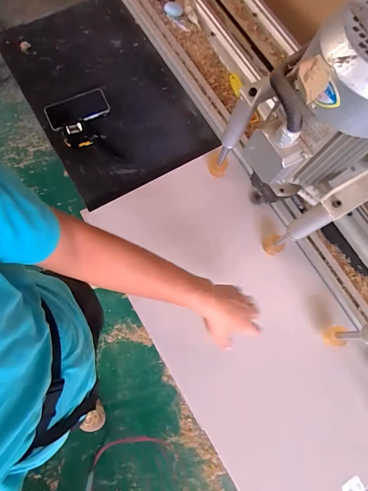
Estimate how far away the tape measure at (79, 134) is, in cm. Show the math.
Edges: (63, 138), (94, 138)
True span across the line of sight ≈ 7.4 cm
Span in the image = 94 - 63 = 31 px
Focal length ≈ 320 px
Distance from the camera = focal length · true span / span in the image = 320 · 7.4 / 31 = 76.4 cm
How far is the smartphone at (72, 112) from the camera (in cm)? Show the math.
Edges: (47, 120), (107, 100)
True span across the line of sight ≈ 15.7 cm
Span in the image = √((107 - 47)² + (120 - 100)²) = 63 px
Distance from the camera = focal length · true span / span in the image = 320 · 15.7 / 63 = 79.7 cm
